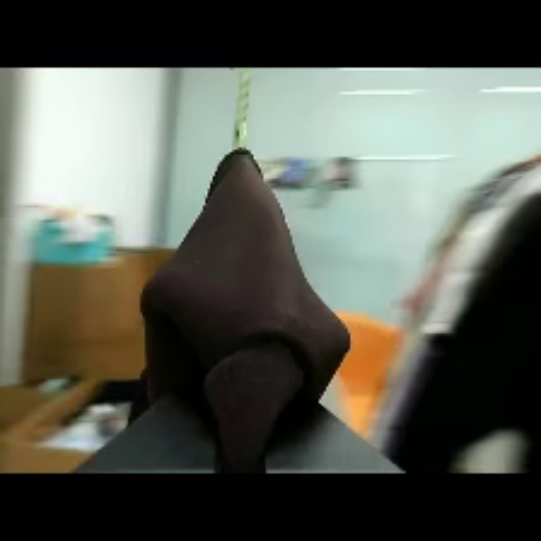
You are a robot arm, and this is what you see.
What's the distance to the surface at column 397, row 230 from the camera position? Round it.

About 2.40 meters

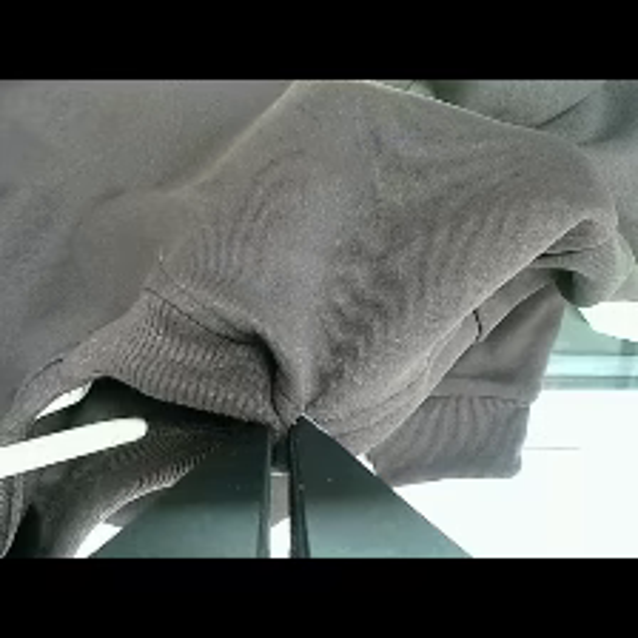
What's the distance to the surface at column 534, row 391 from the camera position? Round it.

About 0.40 meters

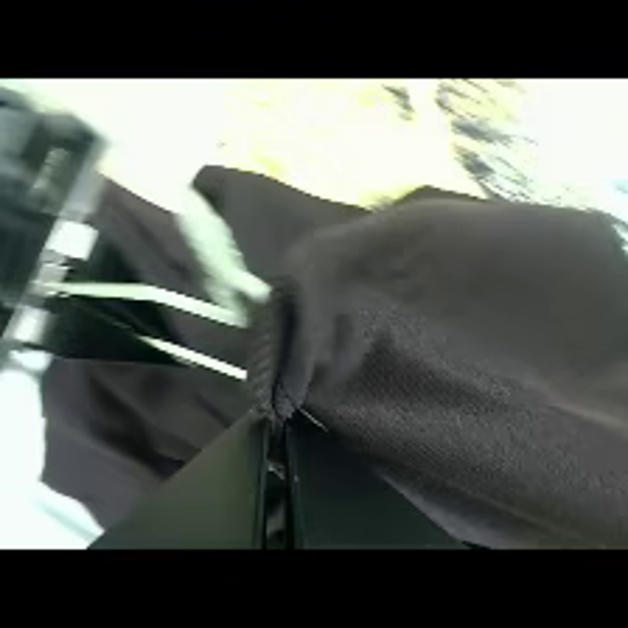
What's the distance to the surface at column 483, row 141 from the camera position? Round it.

About 0.42 meters

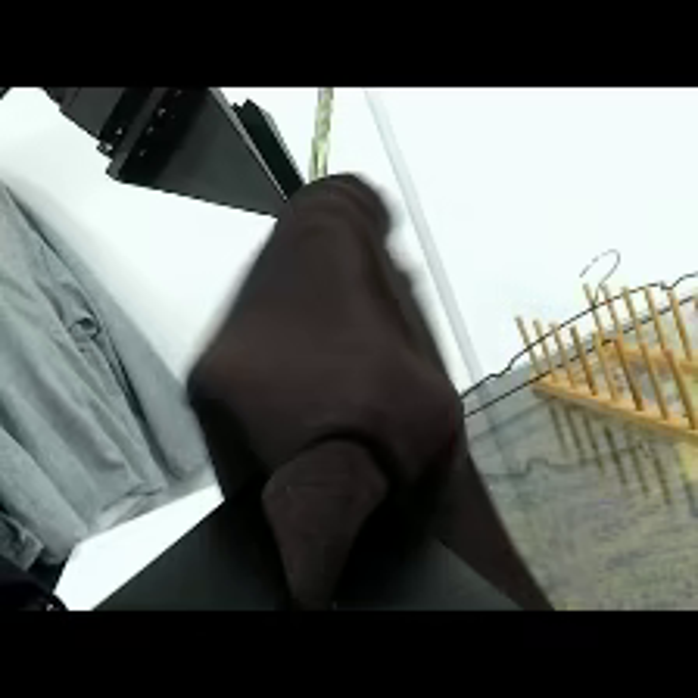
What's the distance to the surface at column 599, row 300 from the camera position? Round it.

About 1.16 meters

